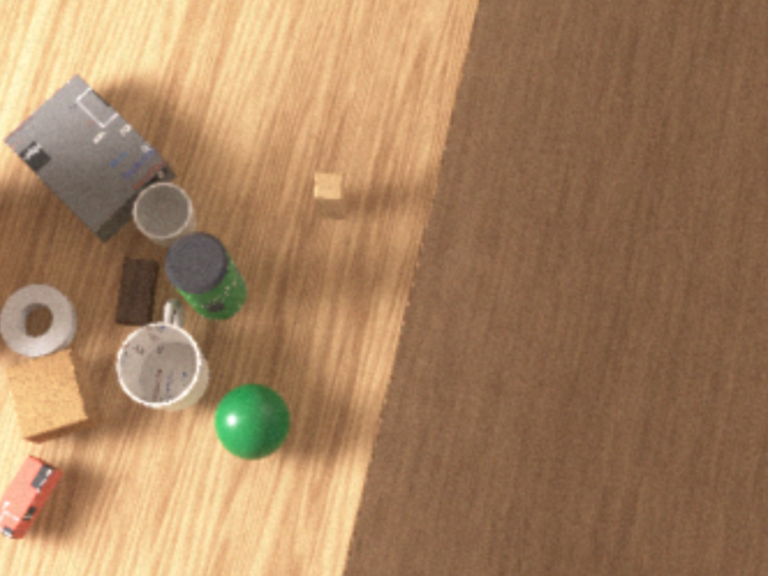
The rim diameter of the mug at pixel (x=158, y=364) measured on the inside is 6.8 centimetres.
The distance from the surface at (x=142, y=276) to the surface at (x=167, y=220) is 6.1 centimetres.
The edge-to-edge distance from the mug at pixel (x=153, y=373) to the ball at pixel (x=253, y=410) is 2.2 centimetres.
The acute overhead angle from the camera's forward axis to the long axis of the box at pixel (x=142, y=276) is 8 degrees.
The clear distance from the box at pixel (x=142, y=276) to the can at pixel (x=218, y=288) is 3.2 centimetres.
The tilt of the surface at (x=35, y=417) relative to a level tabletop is 0 degrees.
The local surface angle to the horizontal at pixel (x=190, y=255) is 0 degrees.
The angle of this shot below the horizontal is 78 degrees.
